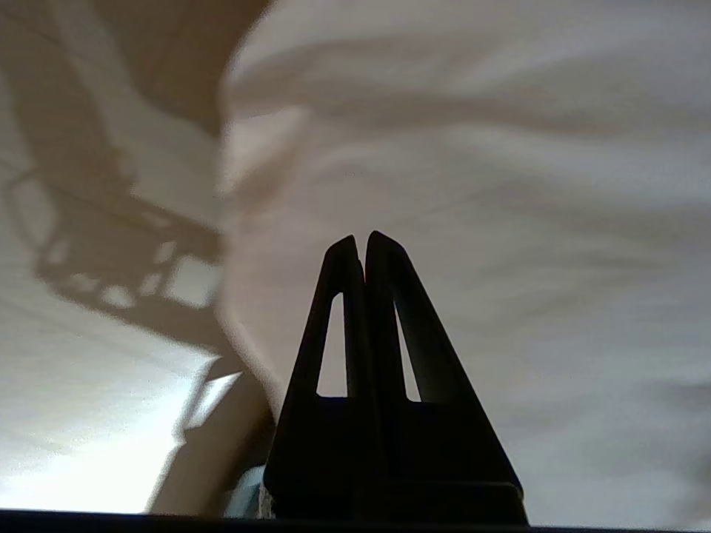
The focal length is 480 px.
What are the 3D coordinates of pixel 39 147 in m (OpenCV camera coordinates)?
(-0.484, -0.182, 0.698)

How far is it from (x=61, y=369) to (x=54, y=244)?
0.206m

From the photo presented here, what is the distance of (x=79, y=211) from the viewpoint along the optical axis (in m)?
0.731

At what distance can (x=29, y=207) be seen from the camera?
0.704 metres

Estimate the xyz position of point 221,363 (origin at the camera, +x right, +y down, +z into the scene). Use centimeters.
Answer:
(-24.2, 17.3, 84.5)

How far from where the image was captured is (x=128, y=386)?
0.794 meters

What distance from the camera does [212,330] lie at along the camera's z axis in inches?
32.69

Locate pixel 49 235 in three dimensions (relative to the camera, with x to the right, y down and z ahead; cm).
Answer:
(-48.3, -4.9, 71.9)

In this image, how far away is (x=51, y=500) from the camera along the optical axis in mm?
773

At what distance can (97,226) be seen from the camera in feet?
2.437

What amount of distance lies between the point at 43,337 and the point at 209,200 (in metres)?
0.349

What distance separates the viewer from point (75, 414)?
2.524ft

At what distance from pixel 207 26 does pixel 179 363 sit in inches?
22.15

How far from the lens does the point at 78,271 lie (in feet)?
2.432

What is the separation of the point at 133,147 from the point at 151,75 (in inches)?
4.61

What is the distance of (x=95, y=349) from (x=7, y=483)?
0.268 meters

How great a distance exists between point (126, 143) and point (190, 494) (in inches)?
25.15

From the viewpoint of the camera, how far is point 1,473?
29.17 inches
